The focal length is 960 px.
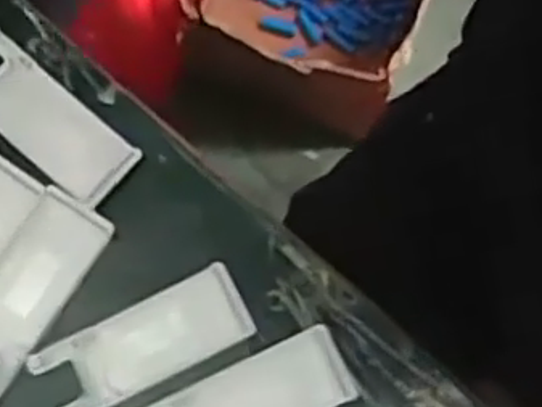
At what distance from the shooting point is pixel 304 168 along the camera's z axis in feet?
4.177

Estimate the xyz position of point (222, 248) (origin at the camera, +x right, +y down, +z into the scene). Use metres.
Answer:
(-0.024, 0.023, 0.477)

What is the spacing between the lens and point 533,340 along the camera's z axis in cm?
69.5

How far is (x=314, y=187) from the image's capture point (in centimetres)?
73.1

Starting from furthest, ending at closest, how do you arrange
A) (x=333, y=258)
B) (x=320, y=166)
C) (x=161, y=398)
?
1. (x=320, y=166)
2. (x=333, y=258)
3. (x=161, y=398)

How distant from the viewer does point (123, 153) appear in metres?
0.477

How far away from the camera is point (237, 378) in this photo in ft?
1.514

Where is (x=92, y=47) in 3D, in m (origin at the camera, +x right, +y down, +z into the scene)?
(-0.226, -0.198, 1.205)

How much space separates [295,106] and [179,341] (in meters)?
0.878

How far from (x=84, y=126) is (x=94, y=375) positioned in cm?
12.5

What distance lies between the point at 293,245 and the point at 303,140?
33.86 inches

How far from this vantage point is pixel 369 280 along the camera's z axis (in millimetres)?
712

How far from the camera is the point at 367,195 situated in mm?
726

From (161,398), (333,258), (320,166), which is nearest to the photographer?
(161,398)

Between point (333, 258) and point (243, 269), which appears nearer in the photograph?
point (243, 269)

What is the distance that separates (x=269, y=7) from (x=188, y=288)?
0.957 metres

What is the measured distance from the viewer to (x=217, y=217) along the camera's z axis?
0.484 meters

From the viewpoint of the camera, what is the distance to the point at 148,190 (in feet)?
1.580

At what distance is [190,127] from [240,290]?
2.755ft

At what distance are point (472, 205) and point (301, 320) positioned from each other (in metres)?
0.289

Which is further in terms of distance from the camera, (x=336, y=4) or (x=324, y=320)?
(x=336, y=4)

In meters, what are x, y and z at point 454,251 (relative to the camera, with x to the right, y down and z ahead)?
(0.136, 0.036, 0.715)

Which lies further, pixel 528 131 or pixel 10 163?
pixel 528 131
